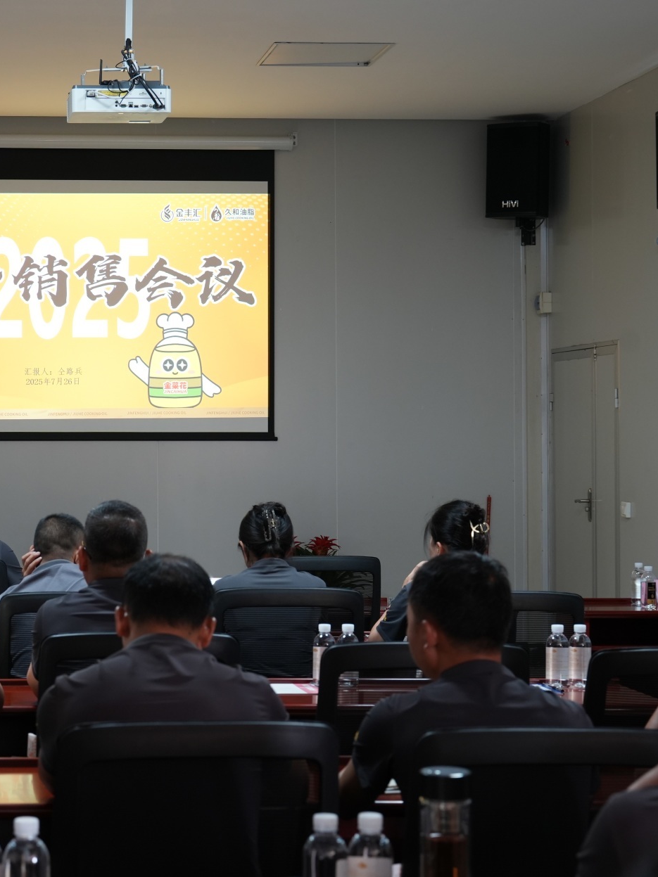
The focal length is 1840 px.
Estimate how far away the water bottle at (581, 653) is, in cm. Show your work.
Endpoints: (581, 623), (579, 680)
Physical size ≈ 16.3 cm
Size in the image = √((581 − 579)² + (680 − 623)²) = 57 px
Depth = focal length × physical size / size in the image = 1840 × 16.3 / 57 = 526.2 cm
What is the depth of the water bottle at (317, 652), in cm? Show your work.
Endpoints: (330, 624), (313, 679)
Physical size ≈ 16.3 cm
Size in the image = √((330 − 313)² + (679 − 624)²) = 58 px
Depth = focal length × physical size / size in the image = 1840 × 16.3 / 58 = 517.1 cm
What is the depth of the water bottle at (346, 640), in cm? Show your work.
Endpoints: (349, 623), (346, 686)
Physical size ≈ 17.8 cm
Size in the image = √((349 − 346)² + (686 − 623)²) = 63 px
Depth = focal length × physical size / size in the image = 1840 × 17.8 / 63 = 519.9 cm
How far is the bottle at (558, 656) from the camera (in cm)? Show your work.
Endpoints: (558, 623), (556, 687)
Physical size ≈ 18.2 cm
Size in the image = √((558 − 556)² + (687 − 623)²) = 64 px
Depth = focal length × physical size / size in the image = 1840 × 18.2 / 64 = 523.2 cm
